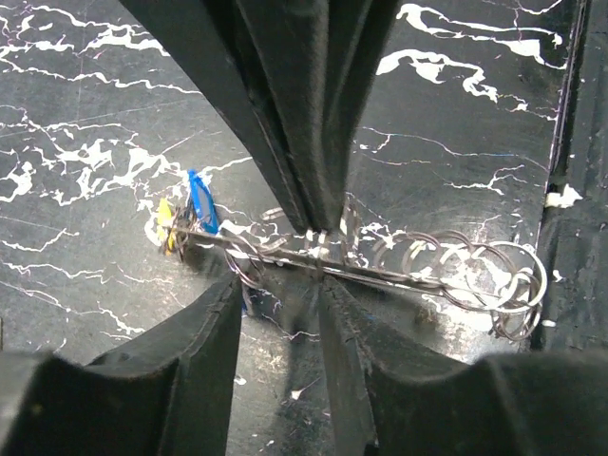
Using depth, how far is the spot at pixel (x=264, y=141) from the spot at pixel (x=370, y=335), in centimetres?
Roughly 5.2 cm
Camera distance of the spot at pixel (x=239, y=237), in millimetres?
Roughly 238 mm
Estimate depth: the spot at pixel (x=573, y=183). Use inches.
Roughly 9.2 in
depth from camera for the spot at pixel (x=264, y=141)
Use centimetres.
Roughly 10.1 cm
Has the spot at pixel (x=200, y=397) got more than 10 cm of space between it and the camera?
No
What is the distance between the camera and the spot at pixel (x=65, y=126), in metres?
Roughly 0.280 m
